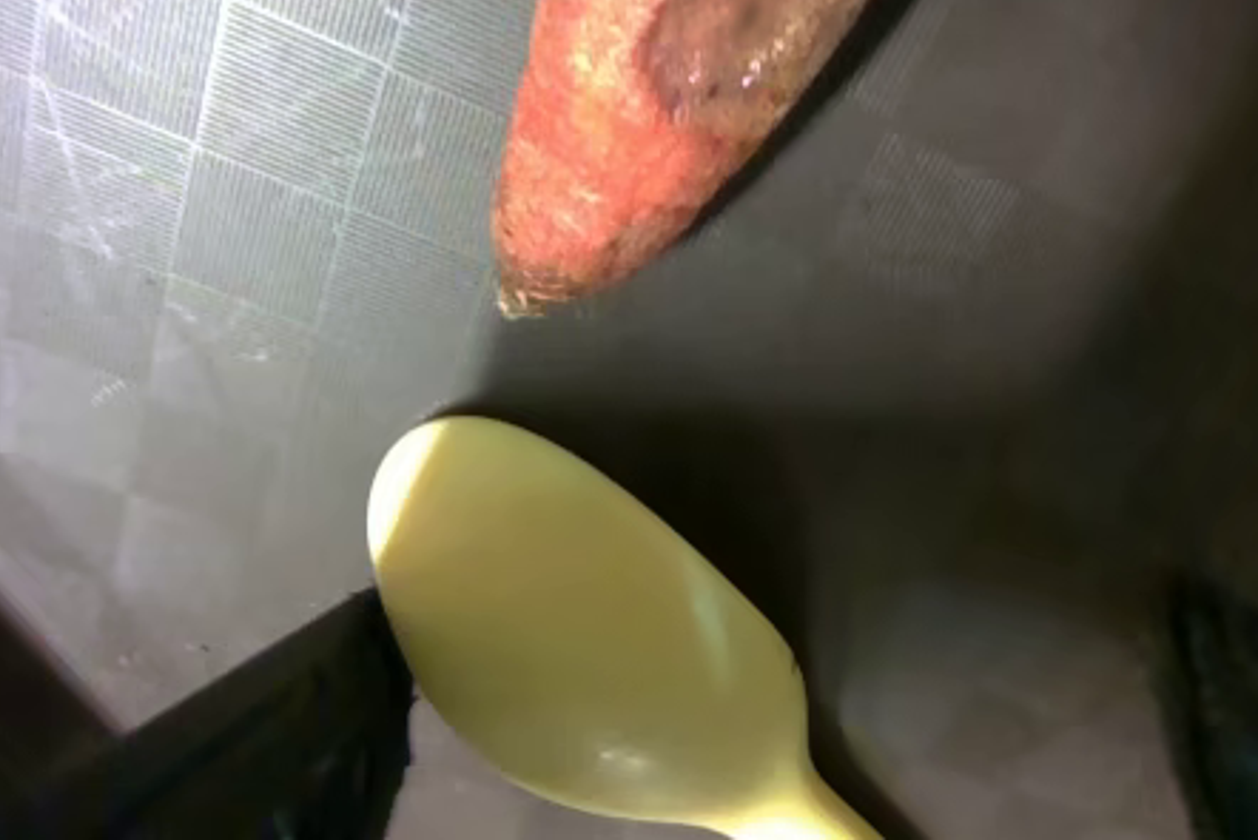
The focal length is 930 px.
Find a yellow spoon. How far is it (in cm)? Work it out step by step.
Location: (607, 670)
Opposite edges: (515, 779), (708, 562)
Size in the image = √((708 - 515)² + (779 - 562)²) = 290 px
Physical size ≈ 2.7 cm
Distance from the camera = focal length × physical size / size in the image = 930 × 2.7 / 290 = 8.7 cm
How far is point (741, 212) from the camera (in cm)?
7.5
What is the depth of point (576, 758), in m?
0.083
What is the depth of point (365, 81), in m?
0.070
